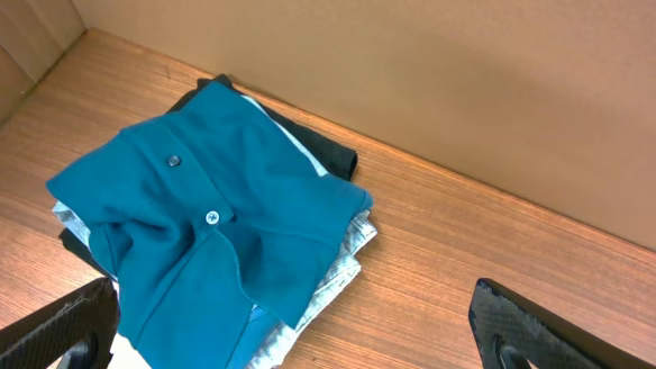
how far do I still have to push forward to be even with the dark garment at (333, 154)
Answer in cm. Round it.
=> Still 34 cm.
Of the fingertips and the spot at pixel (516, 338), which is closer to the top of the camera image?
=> The fingertips are closer to the top edge than the spot at pixel (516, 338).
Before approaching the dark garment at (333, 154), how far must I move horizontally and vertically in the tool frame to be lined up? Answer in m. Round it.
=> Move the gripper 0.04 m right and 0.11 m down.
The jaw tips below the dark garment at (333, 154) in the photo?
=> Yes.
